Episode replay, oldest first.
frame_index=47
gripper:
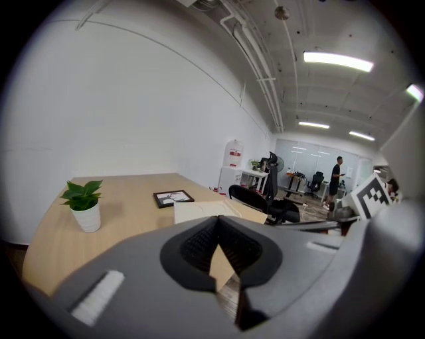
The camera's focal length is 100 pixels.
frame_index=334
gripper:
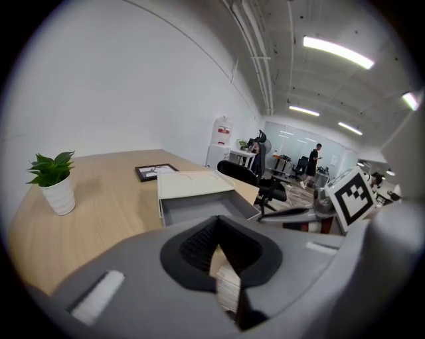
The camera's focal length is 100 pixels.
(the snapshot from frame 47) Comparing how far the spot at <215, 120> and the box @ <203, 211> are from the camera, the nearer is the box @ <203, 211>.
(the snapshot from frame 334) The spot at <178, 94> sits 0.89 m from the camera.
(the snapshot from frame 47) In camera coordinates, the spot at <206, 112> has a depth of 1.23 m.
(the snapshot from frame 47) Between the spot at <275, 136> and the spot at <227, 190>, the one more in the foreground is the spot at <227, 190>.
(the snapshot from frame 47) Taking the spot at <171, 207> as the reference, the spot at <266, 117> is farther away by 2.77 m.
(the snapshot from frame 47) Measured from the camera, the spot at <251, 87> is 2.05 m away.
